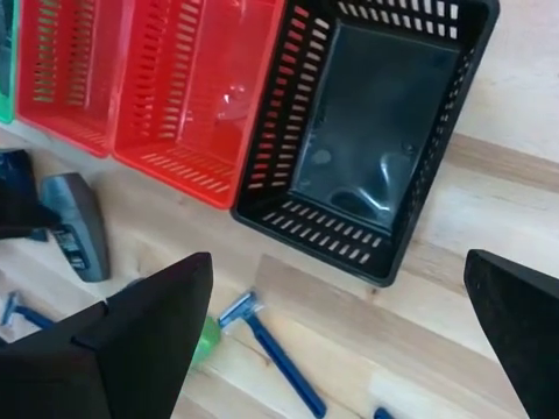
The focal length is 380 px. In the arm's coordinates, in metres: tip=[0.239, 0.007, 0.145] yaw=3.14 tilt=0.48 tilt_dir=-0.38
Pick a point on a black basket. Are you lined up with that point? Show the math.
Black basket: at (376, 58)
Where the gripper would land: (417, 210)
Gap right in the picture ≈ -0.040 m
Gap up in the picture ≈ 0.087 m
Picture right, in the arm's axes = (cos(yaw), sin(yaw)) = (cos(3.14), sin(3.14)) = (-1.000, 0.002)
Picture up, in the arm's axes = (-sin(yaw), cos(yaw)) = (-0.002, -1.000)
Move = gap right * picture right + gap up * picture up = -0.040 * (-1.000, 0.002) + 0.087 * (-0.002, -1.000) = (0.040, -0.087) m
Goal = tip + move = (0.239, 0.007) + (0.040, -0.087) = (0.279, -0.080) m
Distance to move = sqrt(0.040^2 + (-0.087)^2) = 0.096 m
Lined up (within 0.02 m)? 0.096 >= 0.02, so no
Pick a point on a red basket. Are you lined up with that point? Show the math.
Red basket: at (200, 40)
Where the gripper would land: (417, 210)
Gap right in the picture ≈ -0.180 m
Gap up in the picture ≈ 0.112 m
Picture right, in the arm's axes = (cos(yaw), sin(yaw)) = (cos(3.14), sin(3.14)) = (-1.000, 0.002)
Picture up, in the arm's axes = (-sin(yaw), cos(yaw)) = (-0.002, -1.000)
Move = gap right * picture right + gap up * picture up = -0.180 * (-1.000, 0.002) + 0.112 * (-0.002, -1.000) = (0.180, -0.112) m
Goal = tip + move = (0.239, 0.007) + (0.180, -0.112) = (0.419, -0.105) m
Distance to move = sqrt(0.180^2 + (-0.112)^2) = 0.212 m
Lined up (within 0.02 m)? 0.212 >= 0.02, so no
